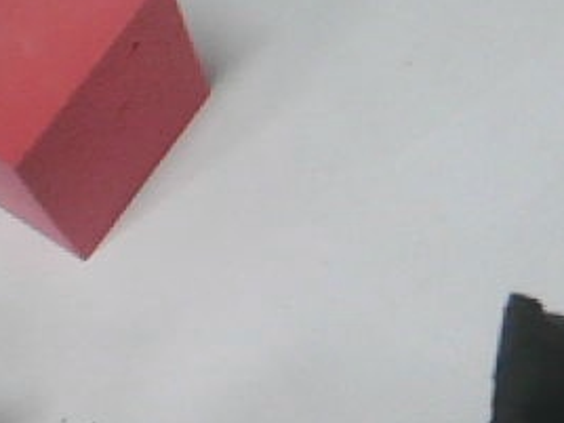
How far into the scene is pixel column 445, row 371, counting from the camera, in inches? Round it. 10 in
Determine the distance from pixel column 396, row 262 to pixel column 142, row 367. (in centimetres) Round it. 7 cm
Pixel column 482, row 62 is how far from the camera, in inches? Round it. 11 in
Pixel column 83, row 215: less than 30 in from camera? Yes
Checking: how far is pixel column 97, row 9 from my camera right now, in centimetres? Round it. 23 cm
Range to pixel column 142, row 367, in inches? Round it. 10 in
